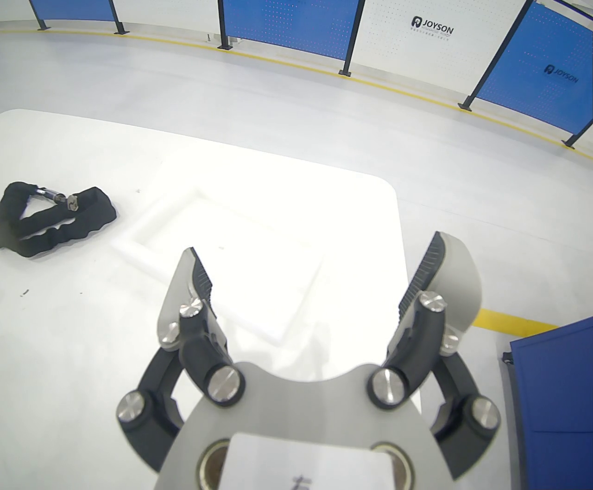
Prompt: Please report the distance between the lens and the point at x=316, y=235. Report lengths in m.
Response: 0.38

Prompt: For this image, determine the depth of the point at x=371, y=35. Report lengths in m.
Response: 2.33

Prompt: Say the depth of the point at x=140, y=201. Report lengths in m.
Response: 0.37

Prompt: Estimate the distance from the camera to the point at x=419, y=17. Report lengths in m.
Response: 2.09

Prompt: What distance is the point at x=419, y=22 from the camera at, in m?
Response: 2.13

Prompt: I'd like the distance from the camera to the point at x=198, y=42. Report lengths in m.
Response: 2.65

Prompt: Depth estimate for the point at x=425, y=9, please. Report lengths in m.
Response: 2.03

